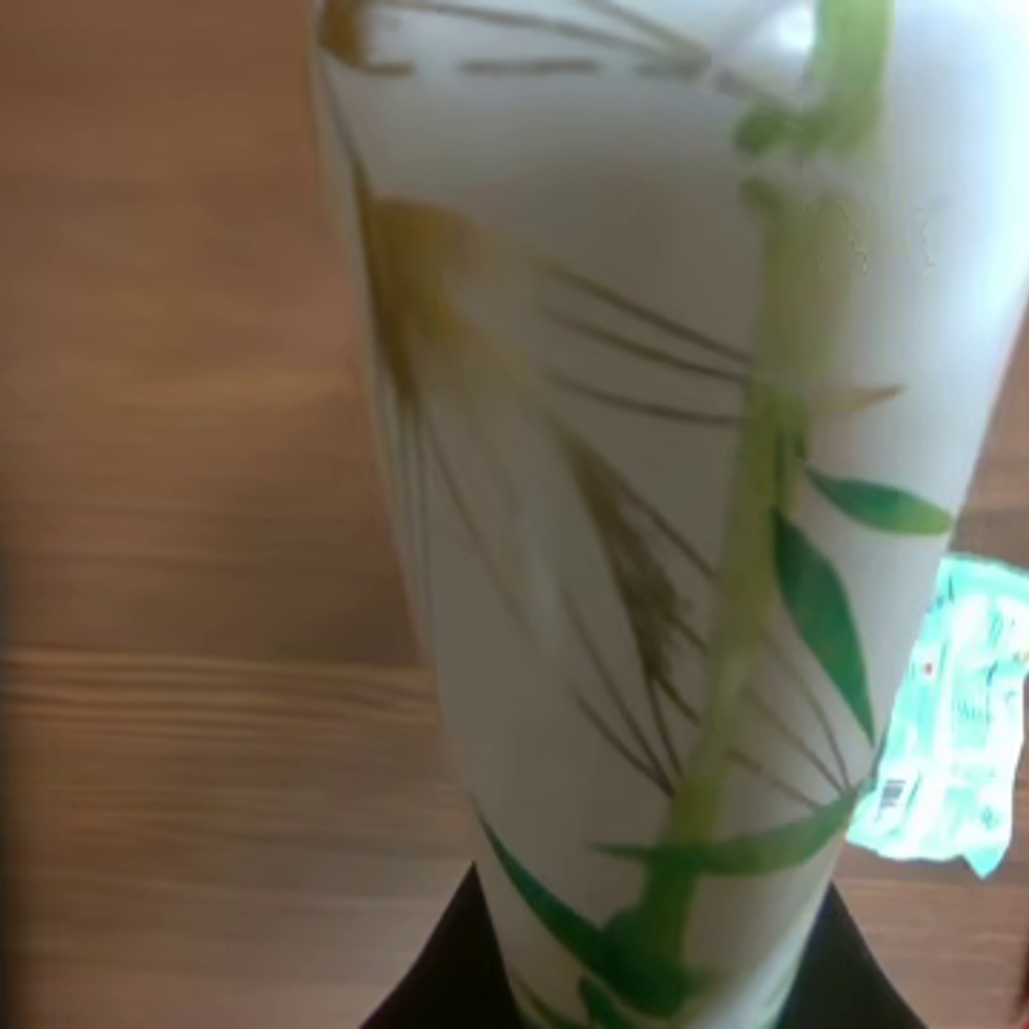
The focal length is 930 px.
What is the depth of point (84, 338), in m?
0.39
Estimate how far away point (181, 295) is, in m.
0.39
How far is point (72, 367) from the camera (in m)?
0.39
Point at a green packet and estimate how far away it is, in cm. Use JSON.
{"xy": [936, 816], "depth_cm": 37.9}
